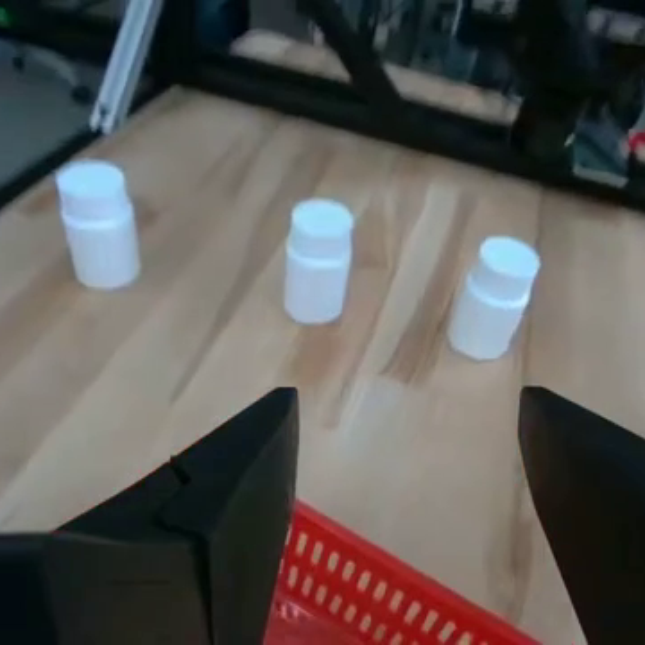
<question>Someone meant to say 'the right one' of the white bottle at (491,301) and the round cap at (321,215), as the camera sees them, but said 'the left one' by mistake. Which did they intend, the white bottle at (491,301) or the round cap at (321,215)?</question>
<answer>the white bottle</answer>
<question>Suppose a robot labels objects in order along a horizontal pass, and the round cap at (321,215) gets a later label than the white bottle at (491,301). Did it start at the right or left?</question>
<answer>right</answer>
